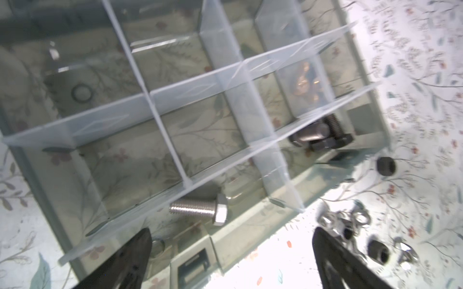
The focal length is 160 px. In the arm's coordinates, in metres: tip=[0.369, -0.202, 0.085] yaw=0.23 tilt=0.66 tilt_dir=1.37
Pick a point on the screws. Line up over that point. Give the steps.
Screws: at (200, 208)
Spot straight below the gripper: (214, 213)
Offset right in the image ≈ -0.012 m
Offset up in the image ≈ 0.003 m
Image right, in the arm's axes = (cos(yaw), sin(yaw)) = (cos(0.23), sin(0.23)) = (0.974, 0.228)
Image up, in the arm's axes = (-sin(yaw), cos(yaw)) = (-0.228, 0.974)
Move = offset right × image right + offset up × image up = -0.012 × (0.974, 0.228) + 0.003 × (-0.228, 0.974) = (-0.012, 0.000) m
New position = tip + move = (0.369, -0.202) + (-0.012, 0.000) = (0.357, -0.202) m
Length of the move = √((-0.012)² + 0.000²) = 0.012 m
Lined up already (within 0.02 m)? 0.012 < 0.02, so yes
